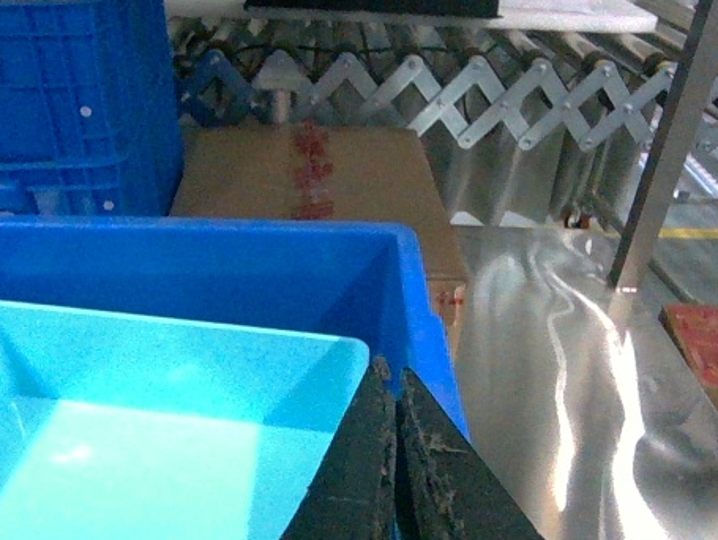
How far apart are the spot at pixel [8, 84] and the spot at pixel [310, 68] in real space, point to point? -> 60.0 cm.
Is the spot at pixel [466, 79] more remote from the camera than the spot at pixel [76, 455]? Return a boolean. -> True
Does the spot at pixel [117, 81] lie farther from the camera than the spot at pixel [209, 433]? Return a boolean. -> True
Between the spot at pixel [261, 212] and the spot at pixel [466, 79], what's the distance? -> 48.9 cm.
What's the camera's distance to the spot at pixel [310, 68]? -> 110.5 cm.
